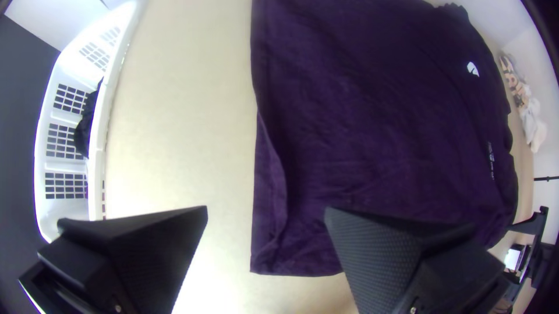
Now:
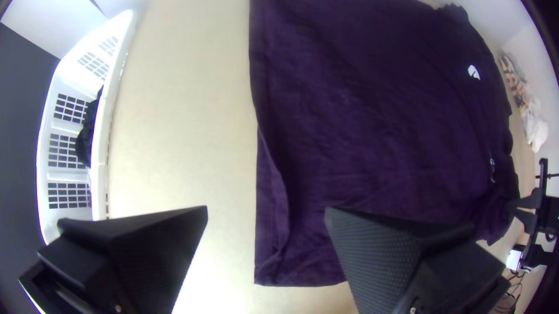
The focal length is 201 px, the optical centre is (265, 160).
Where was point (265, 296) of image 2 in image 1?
[261, 286]
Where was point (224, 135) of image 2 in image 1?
[223, 120]
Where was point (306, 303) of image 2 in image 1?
[303, 295]
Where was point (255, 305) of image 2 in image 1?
[251, 296]
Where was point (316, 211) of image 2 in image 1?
[315, 197]
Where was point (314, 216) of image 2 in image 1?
[313, 202]
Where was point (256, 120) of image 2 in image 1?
[256, 105]
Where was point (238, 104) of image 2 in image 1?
[238, 90]
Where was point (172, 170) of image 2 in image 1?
[170, 154]
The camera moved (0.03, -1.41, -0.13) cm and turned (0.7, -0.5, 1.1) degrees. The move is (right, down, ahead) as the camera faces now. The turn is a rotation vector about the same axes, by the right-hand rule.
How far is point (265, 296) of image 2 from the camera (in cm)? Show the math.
Same point in image 1: (261, 286)
Lens distortion: too large to triangulate
Depth by eye ≈ 21.0 cm
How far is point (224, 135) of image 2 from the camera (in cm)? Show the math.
Same point in image 1: (223, 120)
Lens distortion: small
Without the rotation = (223, 120) rotated by (-0.7, 0.5, -1.1) degrees = (224, 123)
Parallax in y = 123 - 135 = -12 px
Pixels from centre = 123 - 160 = -37 px
Depth = (focal length · move down - pixels from centre · move ahead) / parallax = (201 · (-1.41) - (-37) · (-0.13)) / (-12) = (-283.41 - 4.81) / (-12) = -288.22 / (-12) = 24.0 cm
